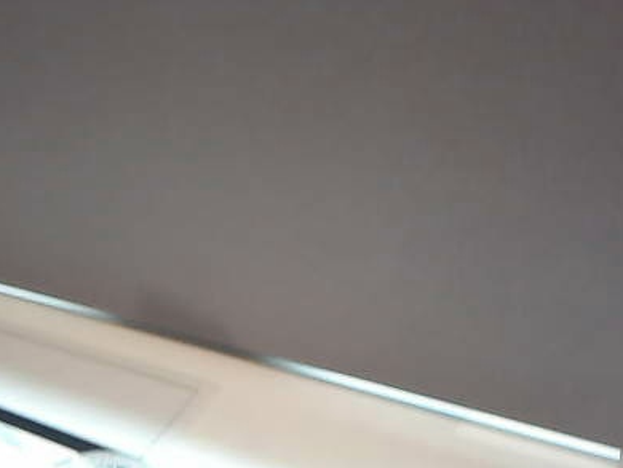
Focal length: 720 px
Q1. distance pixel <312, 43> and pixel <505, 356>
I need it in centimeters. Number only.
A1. 23.5

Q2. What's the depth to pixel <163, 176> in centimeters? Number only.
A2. 53.2

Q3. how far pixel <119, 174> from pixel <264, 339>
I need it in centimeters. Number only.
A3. 17.3

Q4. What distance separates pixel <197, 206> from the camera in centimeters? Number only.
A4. 53.3

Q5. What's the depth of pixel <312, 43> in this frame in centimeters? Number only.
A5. 42.2

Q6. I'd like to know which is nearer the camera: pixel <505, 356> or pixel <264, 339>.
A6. pixel <505, 356>

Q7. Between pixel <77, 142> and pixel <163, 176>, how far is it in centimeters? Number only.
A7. 7.9

